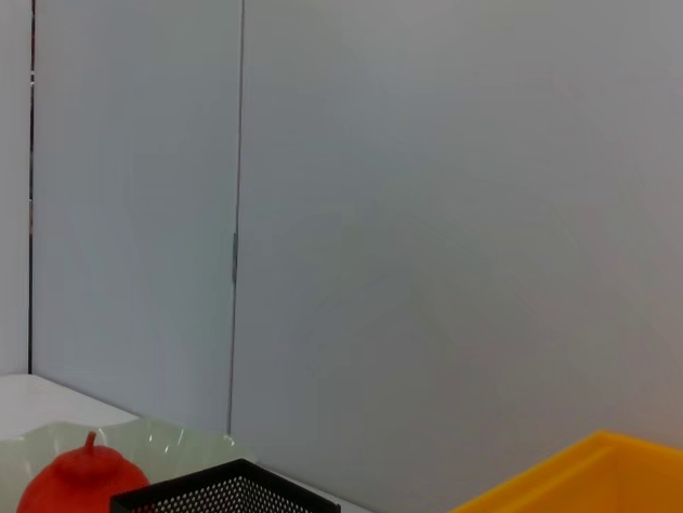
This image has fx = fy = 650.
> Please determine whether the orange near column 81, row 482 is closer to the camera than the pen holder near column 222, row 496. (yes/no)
No.
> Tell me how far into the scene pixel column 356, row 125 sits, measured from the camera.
About 51.7 cm.
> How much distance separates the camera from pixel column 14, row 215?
Roughly 84.4 cm.
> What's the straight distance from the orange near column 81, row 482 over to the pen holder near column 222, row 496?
About 14.2 cm apart.
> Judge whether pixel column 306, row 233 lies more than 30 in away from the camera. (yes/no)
No.
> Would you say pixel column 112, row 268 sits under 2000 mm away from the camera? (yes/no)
Yes.
